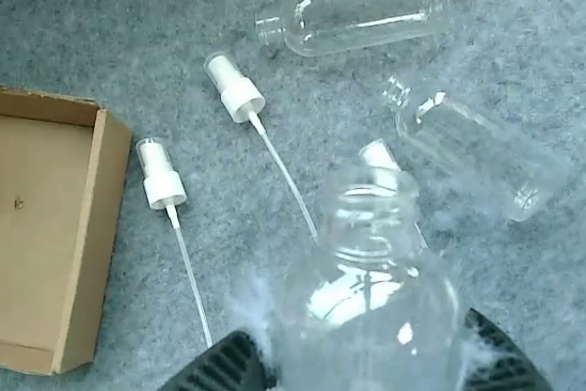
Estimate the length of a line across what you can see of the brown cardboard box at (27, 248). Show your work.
Actual span ~ 15.7 cm
Endpoints: (12, 369), (48, 93)
Span in pixels = sqrt((48 - 12)**2 + (369 - 93)**2) = 278 px
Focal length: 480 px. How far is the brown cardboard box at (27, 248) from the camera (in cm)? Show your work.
Depth = focal length * actual span / span in pixels = 480 * 15.7 / 278 = 27.1 cm
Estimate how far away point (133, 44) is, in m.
0.32
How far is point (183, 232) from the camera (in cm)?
30.7
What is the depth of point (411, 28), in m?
0.30
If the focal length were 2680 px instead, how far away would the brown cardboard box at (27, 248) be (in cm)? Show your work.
Depth = focal length * actual span / span in pixels = 2680 * 15.7 / 278 = 151.4 cm
